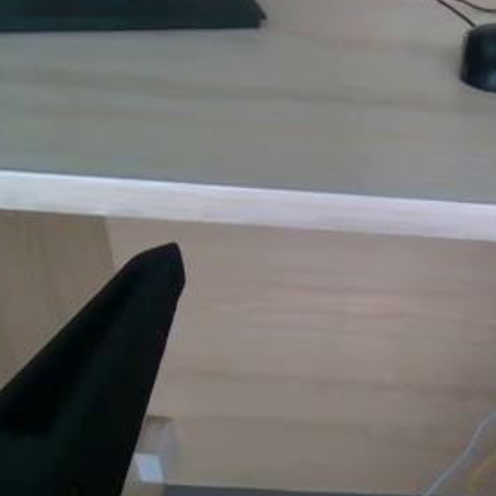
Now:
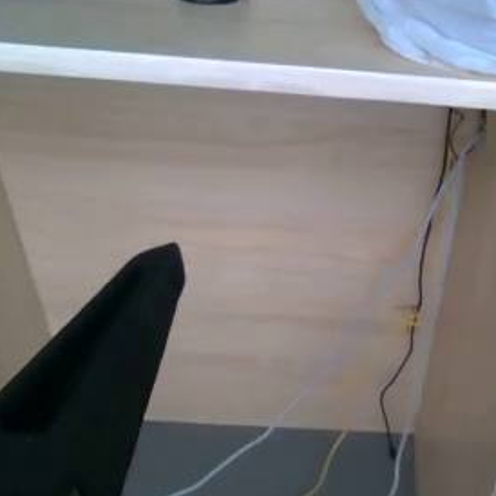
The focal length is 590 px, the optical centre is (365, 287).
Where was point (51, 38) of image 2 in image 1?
[414, 177]
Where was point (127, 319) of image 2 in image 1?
on the gripper
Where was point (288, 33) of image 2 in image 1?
out of view
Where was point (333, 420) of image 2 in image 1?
[448, 487]
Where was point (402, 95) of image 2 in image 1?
out of view
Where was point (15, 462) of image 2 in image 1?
on the gripper
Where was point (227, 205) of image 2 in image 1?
[366, 272]
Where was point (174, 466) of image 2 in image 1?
out of view
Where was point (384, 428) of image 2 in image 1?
out of view
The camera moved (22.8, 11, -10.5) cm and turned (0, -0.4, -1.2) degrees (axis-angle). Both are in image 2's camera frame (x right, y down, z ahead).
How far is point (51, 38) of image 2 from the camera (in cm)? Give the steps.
Match in image 1: (414, 177)
Lens distortion: small
With the camera's turn undone = (414, 177) rotated by (0, 0.4, 1.2) degrees = (420, 178)
Disparity in x = 420 − 51 = 369 px
Pixels from centre = 420 − 365 = 55 px
Depth = (focal length × move right − pixels from centre × move ahead) / disparity = (590 × 22.8 − 55 × (-10.5)) / 369 = (13452 − (-577.5)) / 369 = 14029.5 / 369 = 38.0 cm
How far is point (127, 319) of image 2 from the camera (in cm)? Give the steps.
Match in image 1: it moves with the camera, so can't triangulate
Depth ≈ 10.2 cm
